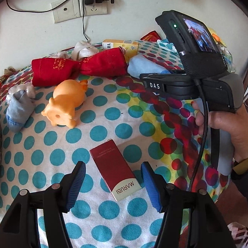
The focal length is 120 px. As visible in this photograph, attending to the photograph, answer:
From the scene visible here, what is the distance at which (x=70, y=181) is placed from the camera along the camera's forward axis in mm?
74

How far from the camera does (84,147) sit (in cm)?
14.6

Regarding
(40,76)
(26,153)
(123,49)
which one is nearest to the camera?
(26,153)

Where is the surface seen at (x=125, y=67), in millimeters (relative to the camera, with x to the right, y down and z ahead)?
(4, -111, 210)

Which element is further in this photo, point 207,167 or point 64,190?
point 207,167

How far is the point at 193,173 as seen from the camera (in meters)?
0.122

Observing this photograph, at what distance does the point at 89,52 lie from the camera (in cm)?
20.6

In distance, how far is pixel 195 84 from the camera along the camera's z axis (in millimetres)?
94

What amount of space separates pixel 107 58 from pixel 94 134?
0.135m

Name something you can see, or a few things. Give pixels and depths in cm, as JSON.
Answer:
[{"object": "red box", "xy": [115, 171], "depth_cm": 10.7}, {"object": "round counter", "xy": [106, 133], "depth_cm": 15.9}, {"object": "orange toy pig", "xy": [66, 101], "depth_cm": 13.5}]

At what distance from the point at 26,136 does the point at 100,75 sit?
0.579 ft

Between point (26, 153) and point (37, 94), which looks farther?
point (37, 94)

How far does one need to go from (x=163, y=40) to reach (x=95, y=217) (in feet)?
1.900

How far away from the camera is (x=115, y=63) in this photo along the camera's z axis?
0.194 metres

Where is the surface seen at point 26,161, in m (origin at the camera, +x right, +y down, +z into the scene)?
(-0.145, 0.054, 0.123)

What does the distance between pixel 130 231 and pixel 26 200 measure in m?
0.116

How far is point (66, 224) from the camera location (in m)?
0.088

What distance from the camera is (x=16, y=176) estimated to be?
0.350 ft
